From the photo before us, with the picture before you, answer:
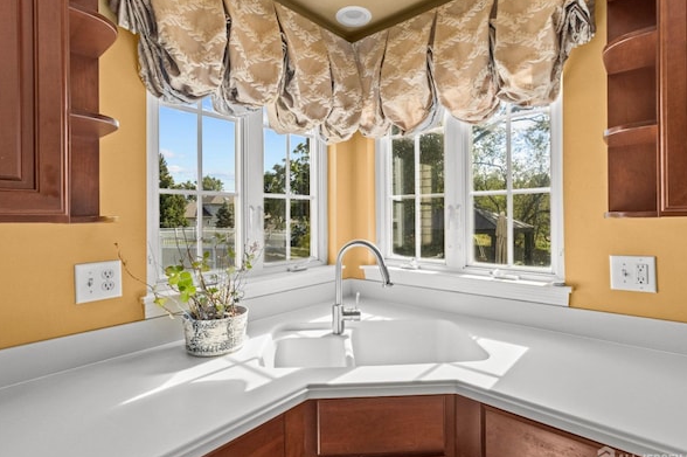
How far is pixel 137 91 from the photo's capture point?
1.33 meters

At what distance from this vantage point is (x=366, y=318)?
170 cm

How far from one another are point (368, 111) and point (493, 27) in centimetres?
69

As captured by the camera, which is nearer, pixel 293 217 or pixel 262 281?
pixel 262 281

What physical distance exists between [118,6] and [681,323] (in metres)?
2.16

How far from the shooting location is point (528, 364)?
115 centimetres

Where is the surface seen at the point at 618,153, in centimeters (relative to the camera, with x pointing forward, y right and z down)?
(126, 95, -26)

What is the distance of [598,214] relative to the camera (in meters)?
1.38

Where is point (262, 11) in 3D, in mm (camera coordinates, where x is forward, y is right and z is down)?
(1566, -344, -923)

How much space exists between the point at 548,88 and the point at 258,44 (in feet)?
3.88

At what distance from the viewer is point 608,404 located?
0.89m

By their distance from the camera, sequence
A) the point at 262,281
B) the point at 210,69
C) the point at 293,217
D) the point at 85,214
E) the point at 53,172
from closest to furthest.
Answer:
the point at 53,172 < the point at 85,214 < the point at 210,69 < the point at 262,281 < the point at 293,217

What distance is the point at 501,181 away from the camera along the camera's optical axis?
1.74 metres

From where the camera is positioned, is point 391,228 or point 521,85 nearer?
point 521,85

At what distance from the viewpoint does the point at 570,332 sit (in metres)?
1.43

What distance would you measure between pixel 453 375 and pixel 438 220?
1.03 meters

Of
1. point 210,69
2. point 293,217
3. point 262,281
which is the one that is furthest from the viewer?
point 293,217

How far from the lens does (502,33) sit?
1484 millimetres

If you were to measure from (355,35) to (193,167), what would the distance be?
3.96ft

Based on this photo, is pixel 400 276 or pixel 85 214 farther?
pixel 400 276

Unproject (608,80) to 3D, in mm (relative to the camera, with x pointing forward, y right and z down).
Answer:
(1281, 933, -522)

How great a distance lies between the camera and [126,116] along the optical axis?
4.27ft

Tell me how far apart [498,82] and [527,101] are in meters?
0.14
